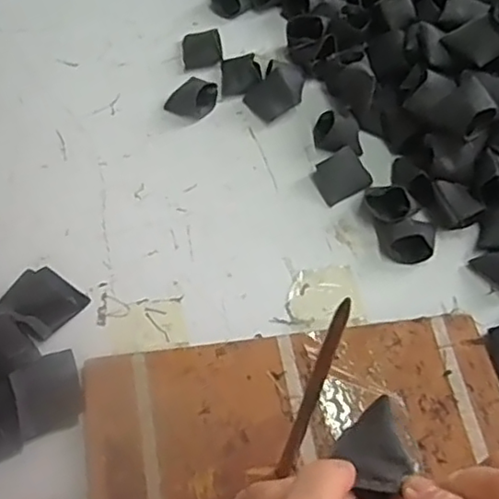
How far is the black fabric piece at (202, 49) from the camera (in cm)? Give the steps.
Endpoints: (181, 54), (222, 46)
Actual span ≈ 3.8 cm
Apparent span = √((222 - 181)² + (54 - 46)²) = 42 px
Focal length ≈ 630 px
Depth = focal length × actual span / apparent span = 630 × 3.8 / 42 = 57.0 cm
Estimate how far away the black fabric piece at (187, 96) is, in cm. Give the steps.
Endpoints: (172, 93), (215, 106)
Actual span ≈ 4.0 cm
Apparent span = √((215 - 172)² + (106 - 93)²) = 45 px
Depth = focal length × actual span / apparent span = 630 × 4.0 / 45 = 56.0 cm
